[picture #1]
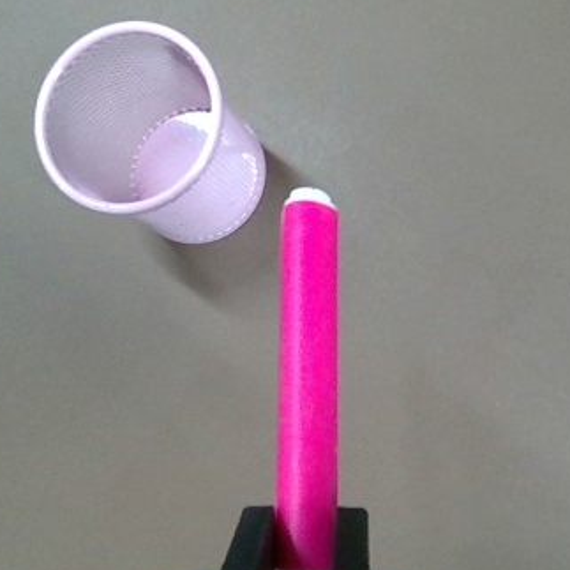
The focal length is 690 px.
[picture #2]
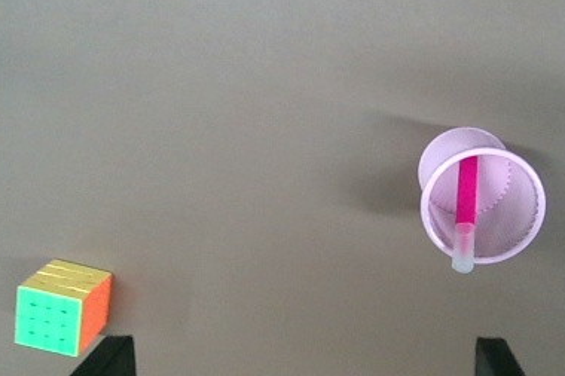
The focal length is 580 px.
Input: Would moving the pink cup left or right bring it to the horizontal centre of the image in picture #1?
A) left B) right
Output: B
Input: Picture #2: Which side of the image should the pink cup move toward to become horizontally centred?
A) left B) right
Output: A
